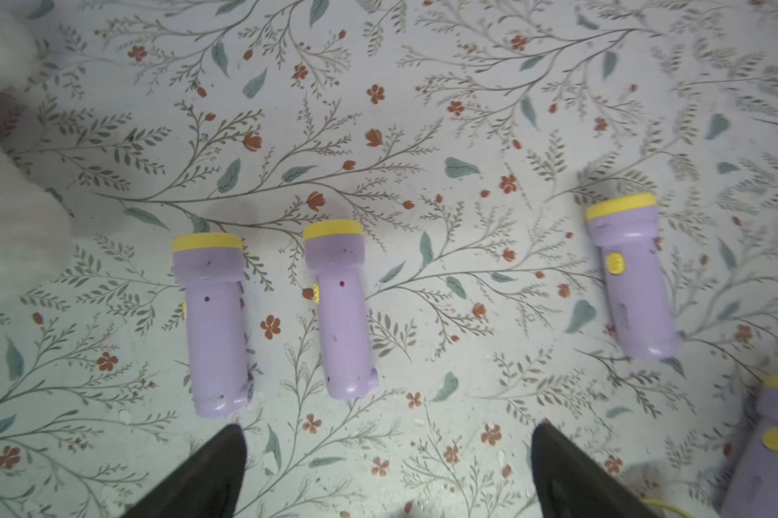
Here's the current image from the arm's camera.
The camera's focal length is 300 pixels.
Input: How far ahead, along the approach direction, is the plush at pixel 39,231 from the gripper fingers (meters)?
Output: 0.119m
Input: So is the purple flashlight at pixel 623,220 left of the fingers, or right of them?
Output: right
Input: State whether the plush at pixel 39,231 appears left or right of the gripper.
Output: left
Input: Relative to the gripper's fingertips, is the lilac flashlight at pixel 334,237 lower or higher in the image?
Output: higher
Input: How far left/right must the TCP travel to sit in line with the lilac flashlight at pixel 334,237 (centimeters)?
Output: left: 4.3cm
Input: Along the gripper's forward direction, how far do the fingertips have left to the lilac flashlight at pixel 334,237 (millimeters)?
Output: 142mm
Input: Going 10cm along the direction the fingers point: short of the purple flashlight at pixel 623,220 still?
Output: yes
